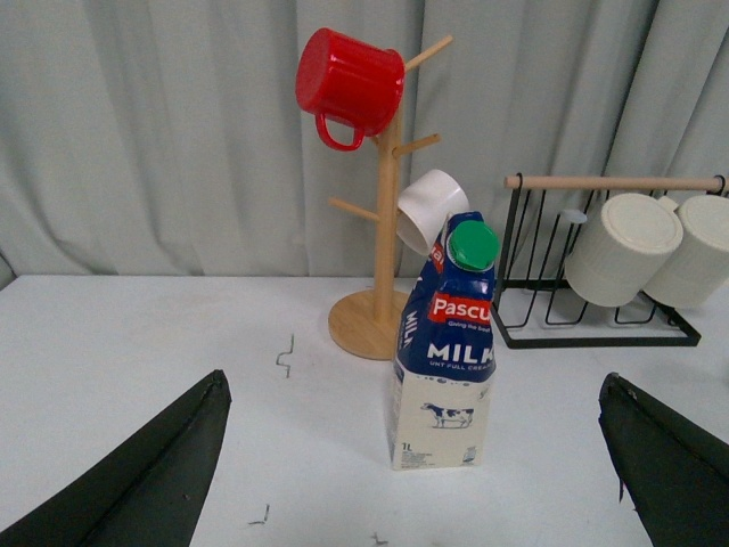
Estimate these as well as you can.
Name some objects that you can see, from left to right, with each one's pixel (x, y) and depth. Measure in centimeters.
red mug: [344, 79]; 35.2 cm
wooden mug tree: [365, 324]; 52.3 cm
white cup: [424, 206]; 46.1 cm
blue milk carton: [443, 367]; 30.1 cm
black dish rack: [534, 307]; 57.2 cm
white cup: [619, 250]; 42.1 cm
white cup: [699, 264]; 43.4 cm

